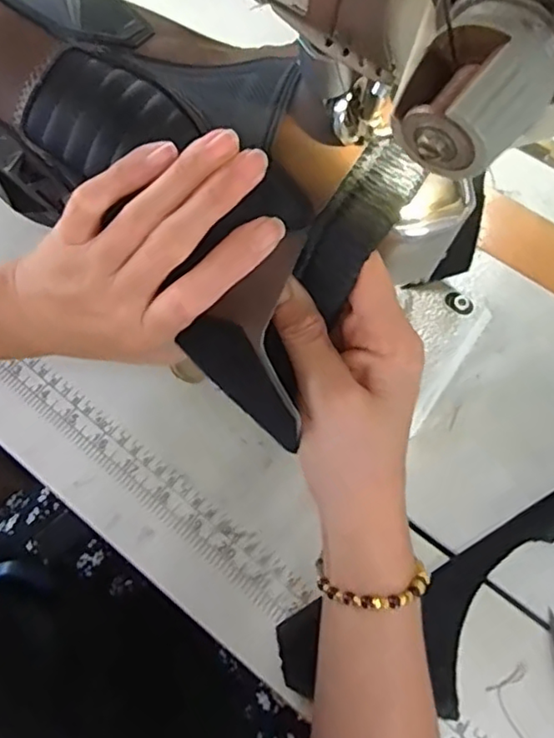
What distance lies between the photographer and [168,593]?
0.363 metres

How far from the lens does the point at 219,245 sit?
222mm

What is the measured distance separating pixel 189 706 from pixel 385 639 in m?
0.267

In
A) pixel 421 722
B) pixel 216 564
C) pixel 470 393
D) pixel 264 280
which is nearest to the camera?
pixel 264 280

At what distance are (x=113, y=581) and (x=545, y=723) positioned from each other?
1.079 feet

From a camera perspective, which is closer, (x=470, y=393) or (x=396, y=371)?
(x=396, y=371)

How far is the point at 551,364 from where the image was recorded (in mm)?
410

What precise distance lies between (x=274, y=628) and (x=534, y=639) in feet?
0.472

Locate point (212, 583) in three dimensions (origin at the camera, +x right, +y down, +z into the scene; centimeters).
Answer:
(-3.9, 12.2, 36.7)

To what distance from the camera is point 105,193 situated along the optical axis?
220 mm

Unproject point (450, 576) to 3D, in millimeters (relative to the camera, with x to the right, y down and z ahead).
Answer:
(99, 118, 384)

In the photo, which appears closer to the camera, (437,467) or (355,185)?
(355,185)

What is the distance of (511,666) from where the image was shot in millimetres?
371

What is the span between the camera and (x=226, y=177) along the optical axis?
0.718 ft

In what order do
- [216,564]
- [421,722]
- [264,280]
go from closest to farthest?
1. [264,280]
2. [421,722]
3. [216,564]

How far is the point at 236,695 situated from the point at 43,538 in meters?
0.202

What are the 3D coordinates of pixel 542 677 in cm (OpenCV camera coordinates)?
(14.2, 16.4, 36.8)

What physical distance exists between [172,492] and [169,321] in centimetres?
17.5

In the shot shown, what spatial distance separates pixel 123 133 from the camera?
226 mm

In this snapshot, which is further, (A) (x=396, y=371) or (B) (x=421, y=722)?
(B) (x=421, y=722)

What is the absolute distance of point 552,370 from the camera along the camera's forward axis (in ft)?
1.342

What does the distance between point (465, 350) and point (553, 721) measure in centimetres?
20.5

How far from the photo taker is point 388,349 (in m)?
0.238
